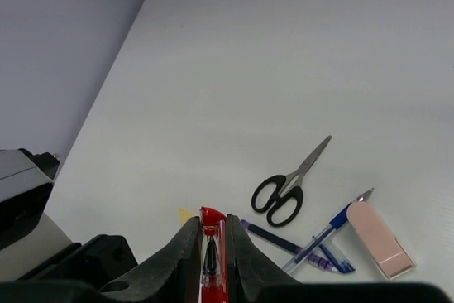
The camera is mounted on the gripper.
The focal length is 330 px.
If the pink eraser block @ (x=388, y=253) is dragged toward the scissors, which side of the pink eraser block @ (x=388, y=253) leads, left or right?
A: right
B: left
B
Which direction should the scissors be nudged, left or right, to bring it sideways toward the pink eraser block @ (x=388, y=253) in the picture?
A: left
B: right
B
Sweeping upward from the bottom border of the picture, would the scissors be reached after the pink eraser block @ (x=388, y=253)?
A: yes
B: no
A
